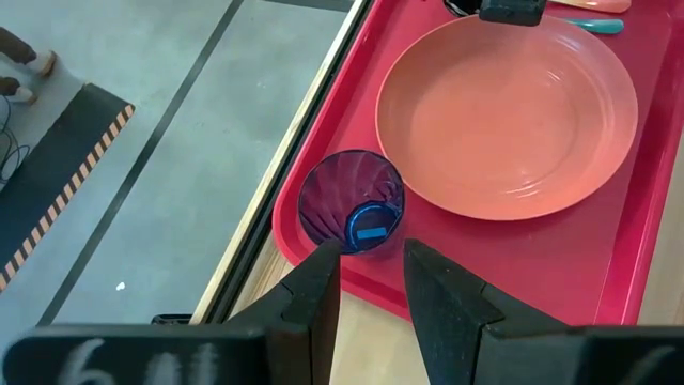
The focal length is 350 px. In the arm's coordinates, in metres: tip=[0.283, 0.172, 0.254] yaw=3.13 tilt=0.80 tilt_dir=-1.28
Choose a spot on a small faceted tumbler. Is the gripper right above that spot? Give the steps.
Small faceted tumbler: at (353, 188)
Spot straight below the gripper: (434, 315)
Gap right in the picture ≈ -0.065 m
Gap up in the picture ≈ 0.121 m
Picture right, in the arm's axes = (cos(yaw), sin(yaw)) = (cos(3.13), sin(3.13)) = (-1.000, 0.012)
Picture up, in the arm's axes = (-sin(yaw), cos(yaw)) = (-0.012, -1.000)
Move = gap right × picture right + gap up × picture up = -0.065 × (-1.000, 0.012) + 0.121 × (-0.012, -1.000) = (0.064, -0.122) m
Goal = tip + move = (0.283, 0.172) + (0.064, -0.122) = (0.347, 0.050) m
Length of the move = √(0.064² + (-0.122)²) = 0.138 m
Lined up (within 0.02 m)? 0.138 ≥ 0.02, so no
